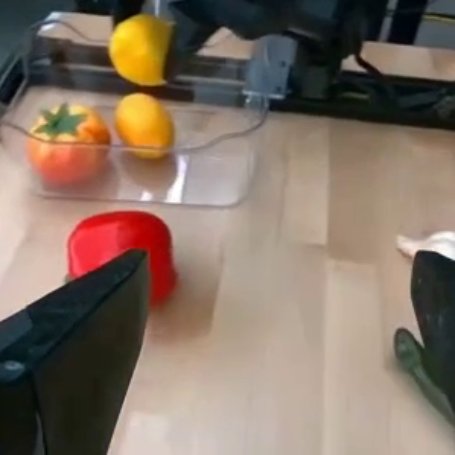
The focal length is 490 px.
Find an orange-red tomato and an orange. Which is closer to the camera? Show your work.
Orange-red tomato: at (67, 143), depth ~ 43.8 cm
Orange: at (143, 125), depth ~ 49.2 cm
Depths: 43.8 < 49.2
Closer: orange-red tomato
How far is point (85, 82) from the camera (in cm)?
59.9
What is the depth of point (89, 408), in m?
0.076
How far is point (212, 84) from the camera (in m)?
0.606
